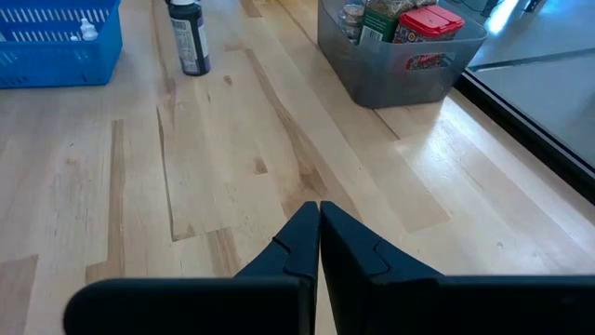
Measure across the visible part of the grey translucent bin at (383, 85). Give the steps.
Real size ~ 18.0 cm
Edges: (324, 53), (474, 55)
Size in pixels = sqrt((474 - 324)**2 + (55 - 53)**2) = 150 px
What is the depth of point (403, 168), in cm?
28.9
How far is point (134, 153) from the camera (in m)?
0.279
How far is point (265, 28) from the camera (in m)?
0.467
